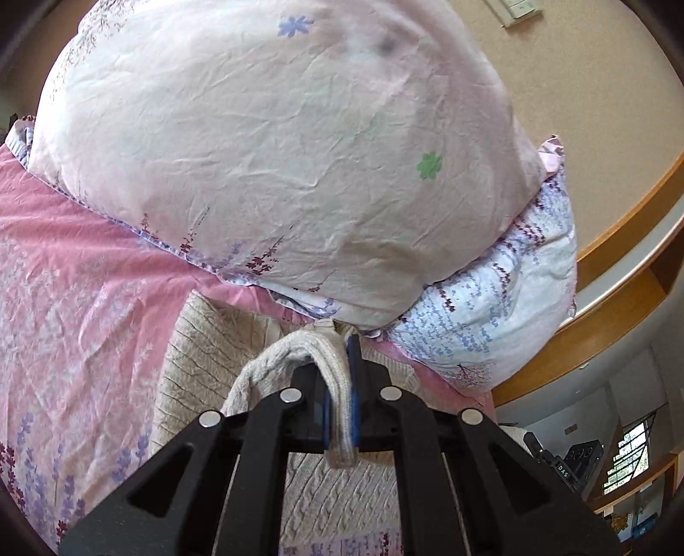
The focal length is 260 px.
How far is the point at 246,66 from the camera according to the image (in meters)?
0.106

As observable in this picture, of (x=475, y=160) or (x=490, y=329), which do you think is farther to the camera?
(x=490, y=329)

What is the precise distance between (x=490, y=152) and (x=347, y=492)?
1.153 ft

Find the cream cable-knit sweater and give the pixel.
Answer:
[205,342]

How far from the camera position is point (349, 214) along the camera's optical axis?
181 mm

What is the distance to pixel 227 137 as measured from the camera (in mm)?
130

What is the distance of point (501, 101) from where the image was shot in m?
0.154

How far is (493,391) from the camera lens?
1.518 m

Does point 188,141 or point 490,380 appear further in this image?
point 490,380

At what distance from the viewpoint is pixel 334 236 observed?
192mm

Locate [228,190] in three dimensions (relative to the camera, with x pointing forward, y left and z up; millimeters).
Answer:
(152, 73, 57)

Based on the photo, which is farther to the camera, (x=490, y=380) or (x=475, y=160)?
(x=490, y=380)

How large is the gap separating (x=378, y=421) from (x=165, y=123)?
0.185m

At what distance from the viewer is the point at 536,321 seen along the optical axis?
374 millimetres

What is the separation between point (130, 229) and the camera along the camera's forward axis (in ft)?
0.623

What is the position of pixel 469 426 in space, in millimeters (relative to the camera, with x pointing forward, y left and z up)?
(57, -35, -40)

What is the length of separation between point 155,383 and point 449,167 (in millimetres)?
284

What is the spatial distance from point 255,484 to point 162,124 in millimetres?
180
